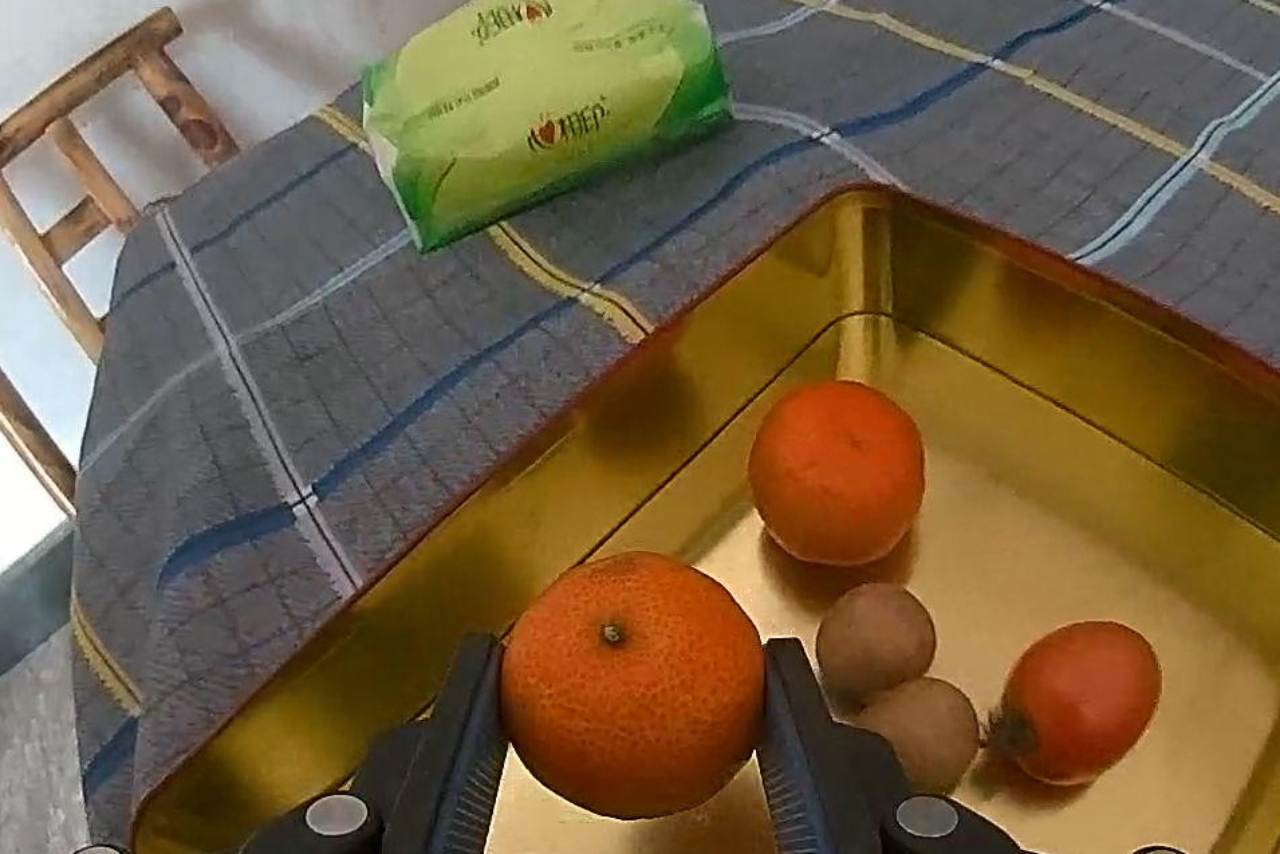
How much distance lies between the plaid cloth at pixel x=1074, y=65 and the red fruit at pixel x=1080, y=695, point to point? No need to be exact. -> ~299 millimeters
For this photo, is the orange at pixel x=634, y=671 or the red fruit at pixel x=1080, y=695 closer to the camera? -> the orange
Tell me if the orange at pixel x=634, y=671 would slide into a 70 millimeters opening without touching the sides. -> yes
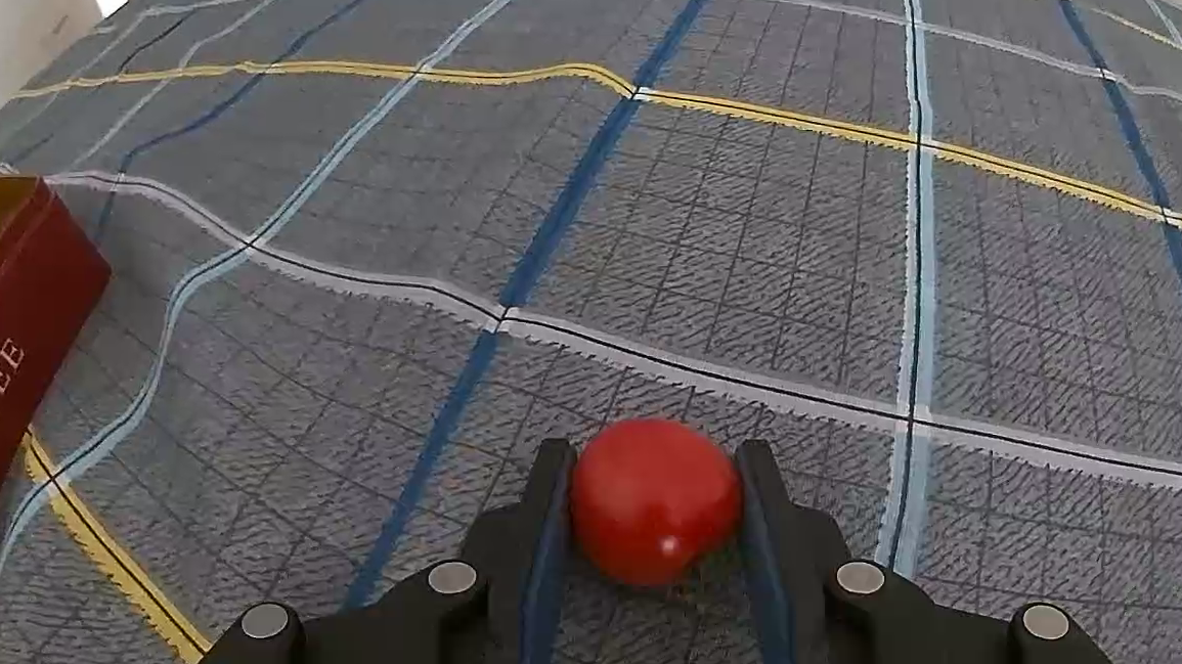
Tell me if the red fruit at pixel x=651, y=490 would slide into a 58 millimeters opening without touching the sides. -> yes
